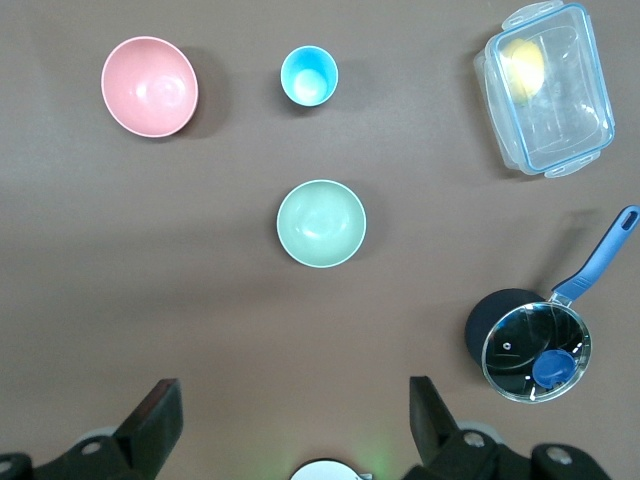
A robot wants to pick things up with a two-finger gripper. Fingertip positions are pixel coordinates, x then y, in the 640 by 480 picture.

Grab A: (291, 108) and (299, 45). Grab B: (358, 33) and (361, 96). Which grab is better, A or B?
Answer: A

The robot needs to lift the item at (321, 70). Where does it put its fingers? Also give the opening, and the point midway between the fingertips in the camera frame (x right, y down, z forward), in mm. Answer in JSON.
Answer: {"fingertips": [[278, 74], [338, 66]], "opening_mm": 90, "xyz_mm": [-20, -252, 568]}

